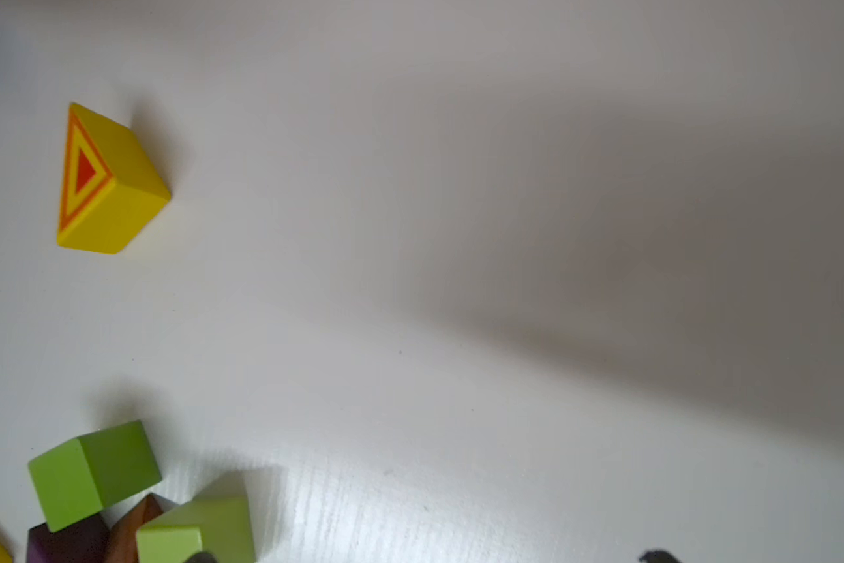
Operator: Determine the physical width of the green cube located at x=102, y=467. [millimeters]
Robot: 29 mm
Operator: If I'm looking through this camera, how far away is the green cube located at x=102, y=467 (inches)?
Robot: 7.2 in
